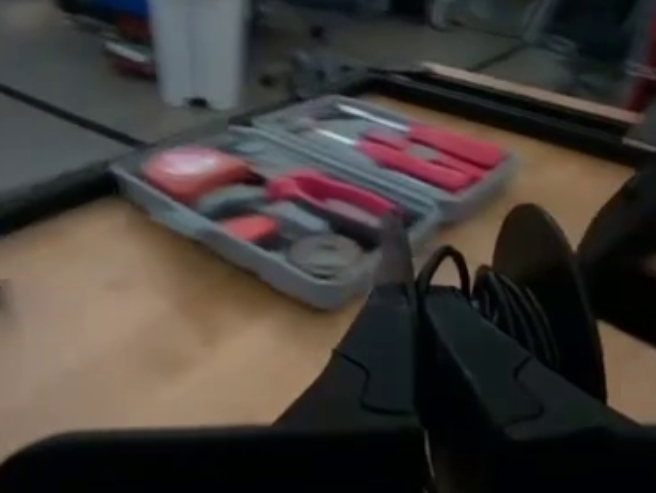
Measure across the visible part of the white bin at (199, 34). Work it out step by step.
Real size ≈ 39.7 cm
Edges: (153, 32), (245, 36)
Size in the image = √((245 - 153)² + (36 - 32)²) = 92 px
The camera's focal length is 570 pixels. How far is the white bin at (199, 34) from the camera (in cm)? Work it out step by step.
Distance = focal length · real size / size in the image = 570 · 39.7 / 92 = 246.0 cm
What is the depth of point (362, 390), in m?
0.066
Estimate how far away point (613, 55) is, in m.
2.708
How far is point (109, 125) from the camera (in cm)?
242.6
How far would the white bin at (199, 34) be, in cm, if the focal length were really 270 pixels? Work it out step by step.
Distance = focal length · real size / size in the image = 270 · 39.7 / 92 = 116.5 cm
